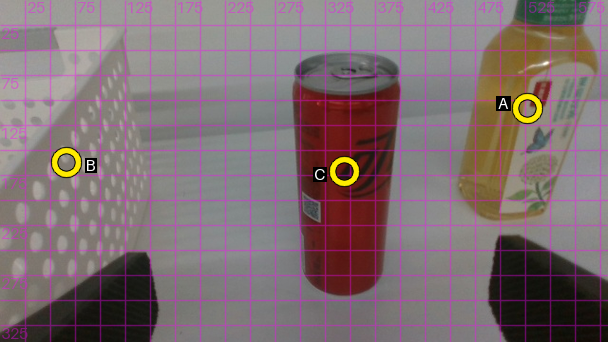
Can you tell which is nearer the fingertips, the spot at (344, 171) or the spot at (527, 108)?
The spot at (344, 171).
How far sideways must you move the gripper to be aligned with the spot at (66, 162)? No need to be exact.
Left: 12 cm.
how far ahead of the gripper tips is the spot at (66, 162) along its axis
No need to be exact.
9 cm.
